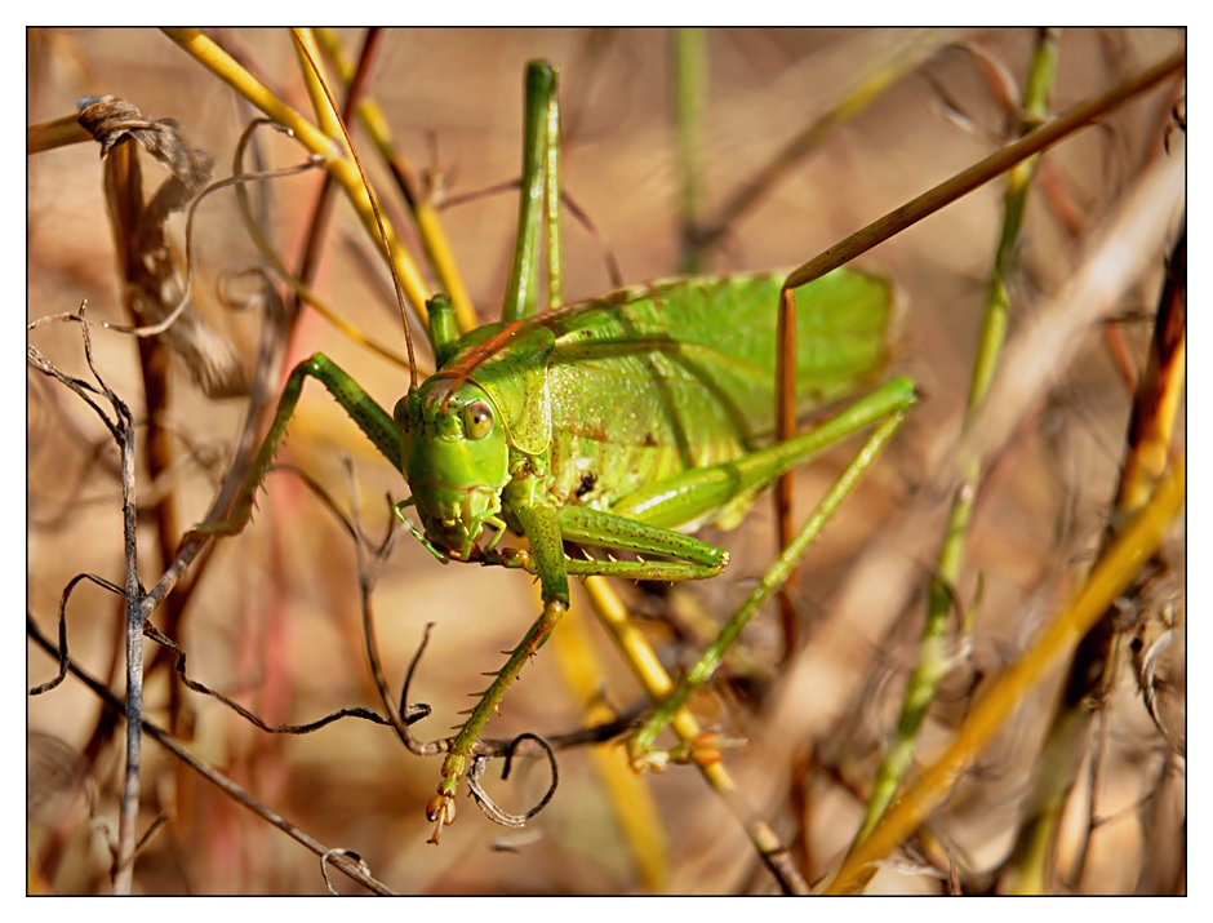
<question>From where this photo was taken, how far away is the green grasshopper at pixel (605,422)? Tell me briefly.</question>
<answer>10.9 cm from the camera.</answer>
<question>From where this photo was taken, how far away is the yellow straw stem at pixel (1020,680)? Tell me briefly.</question>
<answer>9.6 cm from the camera.</answer>
<question>From where this photo was taken, how far away is the vertical green stalk at pixel (974,467)? Tell me briefly.</question>
<answer>11.2 cm from the camera.</answer>
<question>From where this photo was taken, how far away is the thin twig at pixel (214,776)? Tell me briefly.</question>
<answer>9.1 cm from the camera.</answer>
<question>What's the straight distance from the green grasshopper at pixel (605,422) over to the yellow straw stem at pixel (1020,680)? Tell me briefly.</question>
<answer>Looks like 3.8 cm.</answer>
